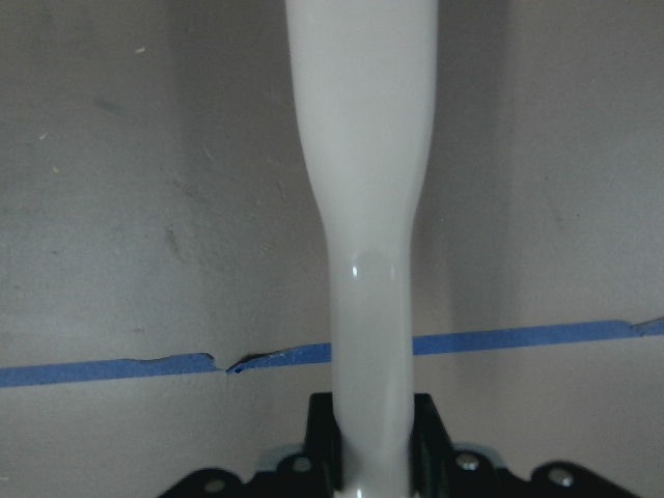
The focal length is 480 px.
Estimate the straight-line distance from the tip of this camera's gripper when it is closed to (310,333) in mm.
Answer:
65

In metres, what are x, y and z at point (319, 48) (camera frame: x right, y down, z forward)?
(-0.004, -0.050, 0.119)

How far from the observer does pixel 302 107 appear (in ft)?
0.414

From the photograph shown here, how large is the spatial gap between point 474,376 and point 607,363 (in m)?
0.064

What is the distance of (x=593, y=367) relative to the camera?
229 millimetres

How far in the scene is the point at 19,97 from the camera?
0.602 ft

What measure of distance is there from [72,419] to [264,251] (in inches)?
4.98

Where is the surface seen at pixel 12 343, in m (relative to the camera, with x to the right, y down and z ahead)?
(-0.144, 0.042, 0.216)

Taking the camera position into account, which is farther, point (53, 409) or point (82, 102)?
point (53, 409)

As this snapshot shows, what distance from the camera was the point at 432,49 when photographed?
0.404 feet

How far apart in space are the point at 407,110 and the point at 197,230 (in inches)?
4.46

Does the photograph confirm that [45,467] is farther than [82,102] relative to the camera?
Yes

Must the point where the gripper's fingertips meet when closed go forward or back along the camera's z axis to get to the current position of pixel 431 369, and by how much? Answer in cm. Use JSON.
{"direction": "forward", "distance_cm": 6.5}

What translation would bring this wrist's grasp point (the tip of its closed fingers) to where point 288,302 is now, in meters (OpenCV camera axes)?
(-0.032, -0.035, 0.053)

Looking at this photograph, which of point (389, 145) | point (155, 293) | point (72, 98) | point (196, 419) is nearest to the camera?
point (389, 145)

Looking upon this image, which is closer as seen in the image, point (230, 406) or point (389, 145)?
point (389, 145)

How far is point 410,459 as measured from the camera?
135 mm

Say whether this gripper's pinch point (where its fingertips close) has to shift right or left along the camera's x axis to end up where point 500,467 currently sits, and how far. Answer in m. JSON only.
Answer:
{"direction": "right", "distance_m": 0.027}

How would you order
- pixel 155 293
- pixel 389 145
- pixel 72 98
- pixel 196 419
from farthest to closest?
pixel 196 419 → pixel 155 293 → pixel 72 98 → pixel 389 145

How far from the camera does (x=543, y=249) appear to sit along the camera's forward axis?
0.686 feet

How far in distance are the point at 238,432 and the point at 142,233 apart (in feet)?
0.348

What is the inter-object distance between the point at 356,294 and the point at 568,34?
137 mm

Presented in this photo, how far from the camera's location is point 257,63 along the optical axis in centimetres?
18.2

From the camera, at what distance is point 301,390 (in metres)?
0.228

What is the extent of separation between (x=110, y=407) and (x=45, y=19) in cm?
16.7

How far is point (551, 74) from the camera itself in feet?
0.612

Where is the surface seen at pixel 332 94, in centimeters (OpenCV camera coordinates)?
(0.0, -3.9, 12.0)
